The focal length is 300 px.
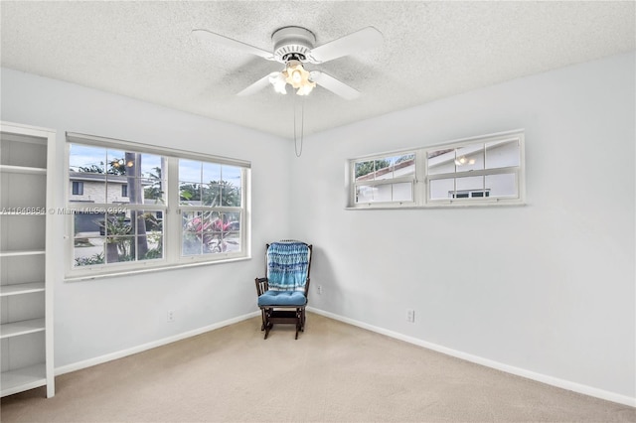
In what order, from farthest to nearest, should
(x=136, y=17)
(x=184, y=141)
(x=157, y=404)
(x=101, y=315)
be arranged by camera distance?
(x=184, y=141) > (x=101, y=315) > (x=157, y=404) > (x=136, y=17)

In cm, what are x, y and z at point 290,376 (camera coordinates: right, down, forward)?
(-23, 138, 251)

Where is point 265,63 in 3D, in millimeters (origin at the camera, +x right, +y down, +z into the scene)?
(-392, -1117, 2264)

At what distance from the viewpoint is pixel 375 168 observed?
3.64 m

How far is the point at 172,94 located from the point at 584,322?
3.94 meters

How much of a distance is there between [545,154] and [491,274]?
109 centimetres

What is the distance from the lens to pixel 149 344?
3.01m

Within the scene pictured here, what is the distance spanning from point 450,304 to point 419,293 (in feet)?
1.03

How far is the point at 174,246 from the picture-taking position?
333 centimetres

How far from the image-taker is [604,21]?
1771mm

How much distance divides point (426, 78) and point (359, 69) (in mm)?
621

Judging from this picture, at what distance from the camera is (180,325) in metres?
3.26

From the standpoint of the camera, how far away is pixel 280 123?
3.76 m

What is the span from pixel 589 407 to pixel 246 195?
3.77 metres

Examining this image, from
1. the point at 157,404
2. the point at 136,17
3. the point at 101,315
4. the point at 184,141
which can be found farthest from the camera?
the point at 184,141

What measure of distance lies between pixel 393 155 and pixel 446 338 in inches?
77.6

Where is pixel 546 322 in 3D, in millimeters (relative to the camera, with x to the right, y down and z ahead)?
(1830, 889, 2416)

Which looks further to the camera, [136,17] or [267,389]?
[267,389]

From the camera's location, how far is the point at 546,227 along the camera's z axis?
94.9 inches

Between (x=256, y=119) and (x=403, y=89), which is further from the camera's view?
(x=256, y=119)

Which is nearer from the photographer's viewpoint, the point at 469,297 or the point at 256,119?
the point at 469,297

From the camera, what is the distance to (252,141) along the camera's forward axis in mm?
4004

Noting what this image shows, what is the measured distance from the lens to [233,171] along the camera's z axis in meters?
3.90
